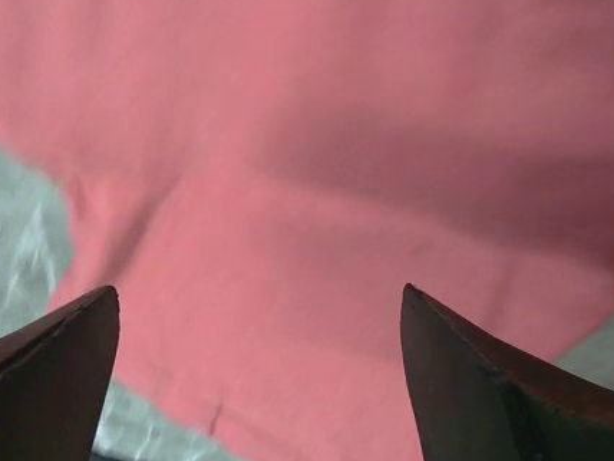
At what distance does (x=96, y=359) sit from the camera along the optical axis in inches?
5.02

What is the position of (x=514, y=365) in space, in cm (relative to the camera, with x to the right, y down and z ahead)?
(3.4, 2.2, 9.3)

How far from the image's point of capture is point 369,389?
0.240 metres

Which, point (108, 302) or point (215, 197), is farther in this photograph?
point (215, 197)

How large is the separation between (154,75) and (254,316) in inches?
4.07

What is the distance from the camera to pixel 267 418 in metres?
0.262

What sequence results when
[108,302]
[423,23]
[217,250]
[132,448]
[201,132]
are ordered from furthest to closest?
[132,448] > [217,250] > [201,132] > [423,23] > [108,302]

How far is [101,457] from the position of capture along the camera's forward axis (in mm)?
305

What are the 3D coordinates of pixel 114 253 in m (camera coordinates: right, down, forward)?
(-0.081, 0.010, 0.232)

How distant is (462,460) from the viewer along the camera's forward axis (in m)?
0.099

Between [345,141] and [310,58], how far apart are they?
29mm

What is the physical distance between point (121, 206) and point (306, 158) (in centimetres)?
7.9

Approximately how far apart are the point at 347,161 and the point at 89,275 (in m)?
0.126

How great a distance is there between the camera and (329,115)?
0.187m

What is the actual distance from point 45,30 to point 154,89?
4.3 cm

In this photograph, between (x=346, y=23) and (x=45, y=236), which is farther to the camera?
(x=45, y=236)

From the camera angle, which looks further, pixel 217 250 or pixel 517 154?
pixel 217 250

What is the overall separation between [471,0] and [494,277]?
0.093m

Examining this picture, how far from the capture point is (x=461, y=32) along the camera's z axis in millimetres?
167

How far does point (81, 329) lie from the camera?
118 millimetres

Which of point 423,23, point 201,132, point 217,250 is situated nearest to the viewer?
point 423,23

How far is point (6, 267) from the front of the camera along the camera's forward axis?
0.250 m

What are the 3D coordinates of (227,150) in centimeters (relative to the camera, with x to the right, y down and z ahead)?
(-2.8, -2.9, 20.0)
